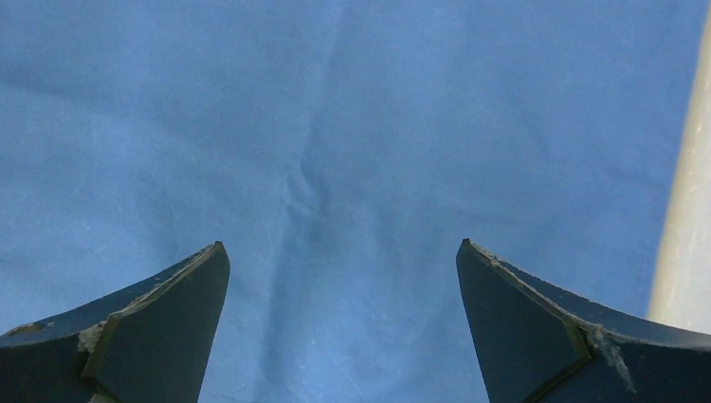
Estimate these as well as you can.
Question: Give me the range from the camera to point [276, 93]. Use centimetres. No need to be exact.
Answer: 24

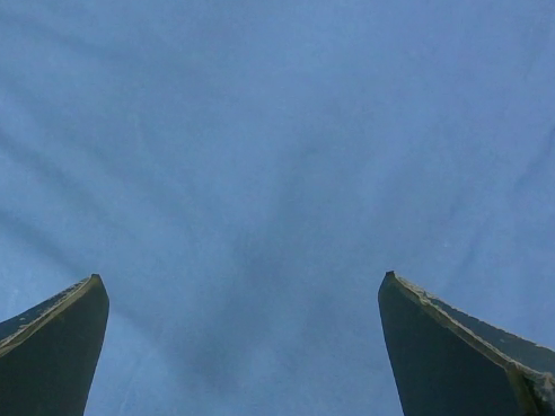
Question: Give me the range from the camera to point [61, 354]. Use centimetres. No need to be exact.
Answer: 11

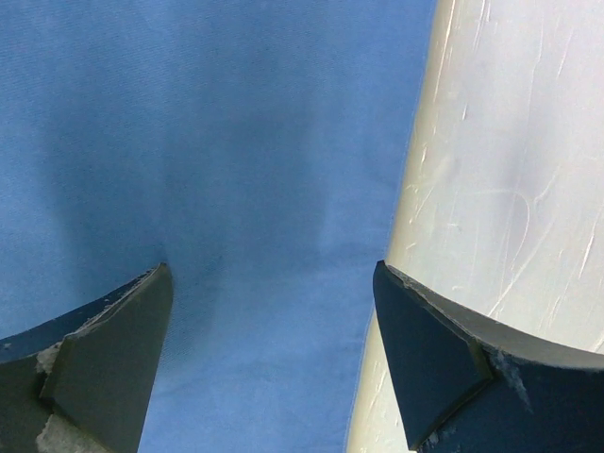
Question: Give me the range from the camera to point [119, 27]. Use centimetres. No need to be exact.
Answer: 12

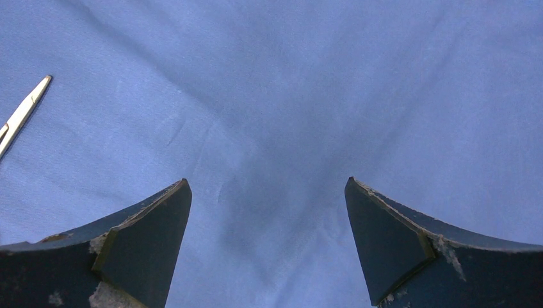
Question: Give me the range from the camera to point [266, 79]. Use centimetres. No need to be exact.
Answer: 21

